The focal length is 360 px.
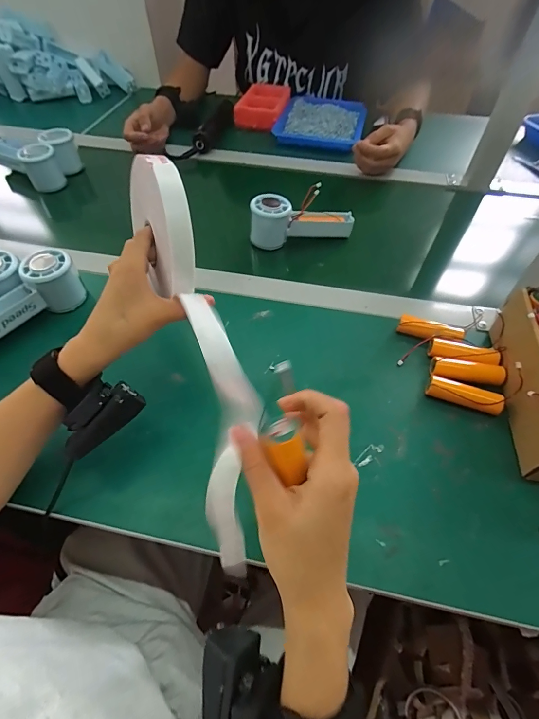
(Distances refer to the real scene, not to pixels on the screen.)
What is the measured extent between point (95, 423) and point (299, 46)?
0.95m

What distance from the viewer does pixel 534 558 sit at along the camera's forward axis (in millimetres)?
298

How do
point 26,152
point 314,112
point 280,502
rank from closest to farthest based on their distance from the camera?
point 280,502, point 26,152, point 314,112

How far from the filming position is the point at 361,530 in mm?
314

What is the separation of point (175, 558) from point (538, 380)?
456 millimetres

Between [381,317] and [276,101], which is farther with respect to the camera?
[276,101]

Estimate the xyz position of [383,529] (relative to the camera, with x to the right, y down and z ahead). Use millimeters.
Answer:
(99, 148, 314)

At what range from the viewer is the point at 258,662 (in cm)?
21.1

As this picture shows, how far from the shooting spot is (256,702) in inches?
7.81

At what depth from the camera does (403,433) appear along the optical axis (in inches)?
14.27

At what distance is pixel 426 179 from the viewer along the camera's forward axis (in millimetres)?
662

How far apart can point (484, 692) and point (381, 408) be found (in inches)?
24.16

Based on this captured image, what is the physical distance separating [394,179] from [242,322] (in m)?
0.45

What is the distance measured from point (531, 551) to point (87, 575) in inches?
18.76

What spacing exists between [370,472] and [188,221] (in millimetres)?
283

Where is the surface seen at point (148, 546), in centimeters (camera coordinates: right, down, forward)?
(-15.4, 23.7, 45.8)

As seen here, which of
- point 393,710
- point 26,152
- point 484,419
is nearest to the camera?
point 484,419

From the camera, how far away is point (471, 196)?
64.3 cm

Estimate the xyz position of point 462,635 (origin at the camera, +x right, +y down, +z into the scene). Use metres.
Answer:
(0.337, 0.481, 0.627)

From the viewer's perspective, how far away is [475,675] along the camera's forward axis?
0.61m

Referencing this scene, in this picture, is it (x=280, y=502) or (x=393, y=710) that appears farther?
(x=393, y=710)

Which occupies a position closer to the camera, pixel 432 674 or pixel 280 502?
pixel 280 502

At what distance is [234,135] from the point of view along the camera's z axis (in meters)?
0.77
